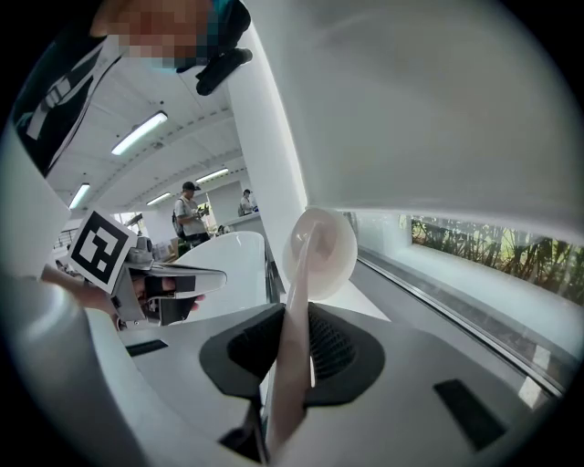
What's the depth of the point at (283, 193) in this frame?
Its depth is about 48.2 centimetres.
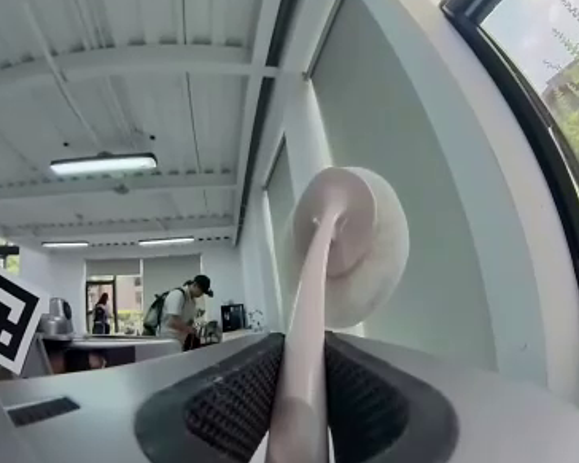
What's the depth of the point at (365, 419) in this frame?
Its depth is about 6.8 centimetres.
